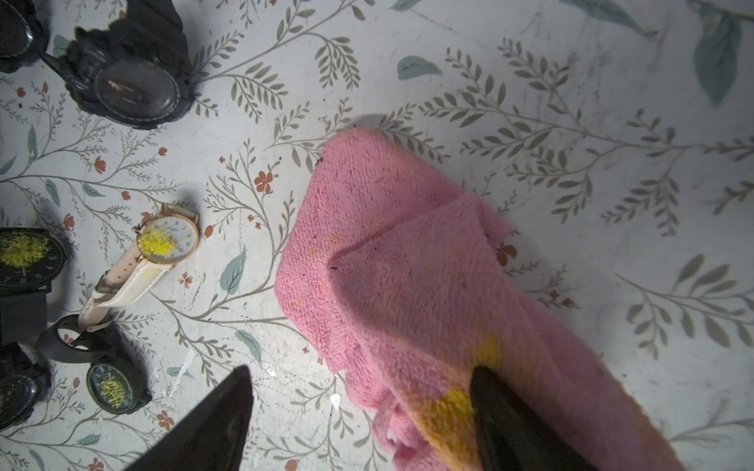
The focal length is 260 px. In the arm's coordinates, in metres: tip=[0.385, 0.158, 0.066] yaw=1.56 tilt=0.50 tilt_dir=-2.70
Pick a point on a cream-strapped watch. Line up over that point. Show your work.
Cream-strapped watch: pixel (166, 242)
Where the gripper would land: (390, 324)
Error right in the image ≈ -0.137 m
Error up in the image ≈ 0.042 m
Image right, in the arm's axes = (cos(yaw), sin(yaw)) = (cos(1.56), sin(1.56)) = (0.011, 1.000)
Image up, in the arm's axes = (-sin(yaw), cos(yaw)) = (-1.000, 0.011)
Move = error right × image right + error up × image up = -0.137 × (0.011, 1.000) + 0.042 × (-1.000, 0.011) = (-0.044, -0.137) m
New position = tip + move = (0.385, 0.158) + (-0.044, -0.137) = (0.341, 0.021) m
Distance to move = √((-0.044)² + (-0.137)²) = 0.144 m
Lined up before the move (within 0.02 m)? 0.144 ≥ 0.02, so no
